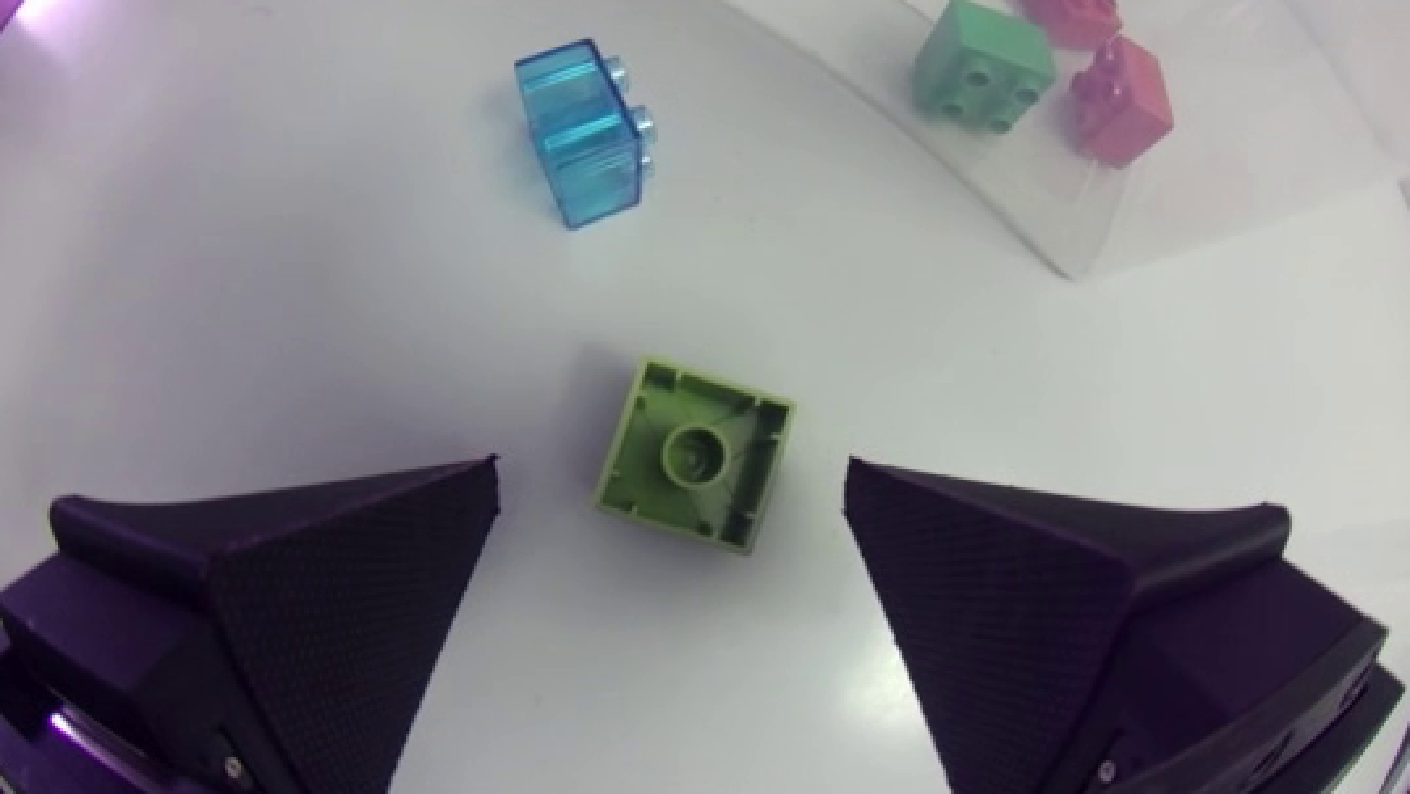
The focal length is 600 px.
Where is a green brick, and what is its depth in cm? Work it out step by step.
Location: (706, 428)
Opposite edges: (618, 431), (770, 478)
Span in the image = sqrt((770 - 618)^2 + (478 - 431)^2) = 159 px
Physical span: about 3.1 cm
Depth = focal length * physical span / span in the image = 600 * 3.1 / 159 = 11.7 cm
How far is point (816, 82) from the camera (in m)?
0.161
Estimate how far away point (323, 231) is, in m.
0.141
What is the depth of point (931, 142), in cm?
15.7
